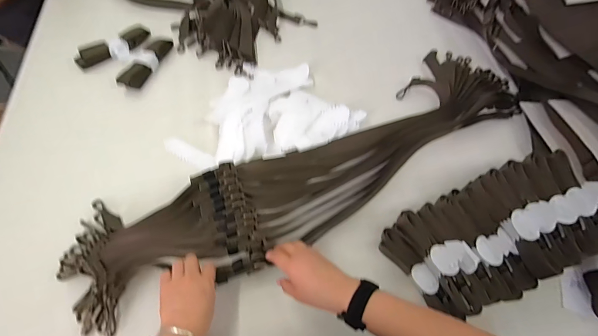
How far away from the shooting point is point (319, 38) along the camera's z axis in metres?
1.02

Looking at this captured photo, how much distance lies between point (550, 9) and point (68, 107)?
118.5cm

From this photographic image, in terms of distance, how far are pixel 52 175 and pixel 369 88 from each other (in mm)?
752

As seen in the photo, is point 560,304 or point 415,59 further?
point 415,59

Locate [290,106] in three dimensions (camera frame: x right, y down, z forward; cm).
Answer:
(-2.1, -14.5, 79.9)

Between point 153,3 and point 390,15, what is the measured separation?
73.6cm

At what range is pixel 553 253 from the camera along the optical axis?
1.759ft

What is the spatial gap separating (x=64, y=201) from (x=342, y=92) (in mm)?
662

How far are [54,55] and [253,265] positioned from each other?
0.76 m

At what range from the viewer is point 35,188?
0.65 m

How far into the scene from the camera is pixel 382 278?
2.045ft

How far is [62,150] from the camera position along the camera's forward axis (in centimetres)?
71.4

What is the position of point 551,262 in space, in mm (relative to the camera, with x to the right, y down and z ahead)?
(405, 152, 527)

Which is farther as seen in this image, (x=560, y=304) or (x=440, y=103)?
(x=440, y=103)

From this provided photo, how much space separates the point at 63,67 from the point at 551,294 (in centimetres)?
118.6

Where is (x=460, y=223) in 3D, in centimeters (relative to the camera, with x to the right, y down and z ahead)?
(28.5, 9.8, 58.2)

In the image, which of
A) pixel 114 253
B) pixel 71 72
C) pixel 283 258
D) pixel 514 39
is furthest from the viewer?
pixel 514 39

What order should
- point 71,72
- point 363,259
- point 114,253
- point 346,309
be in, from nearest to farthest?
point 346,309, point 114,253, point 363,259, point 71,72

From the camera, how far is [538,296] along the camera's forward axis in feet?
2.01

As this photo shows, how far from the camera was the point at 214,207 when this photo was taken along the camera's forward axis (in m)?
0.62

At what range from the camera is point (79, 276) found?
1.842ft

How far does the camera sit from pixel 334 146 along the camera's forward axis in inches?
29.27
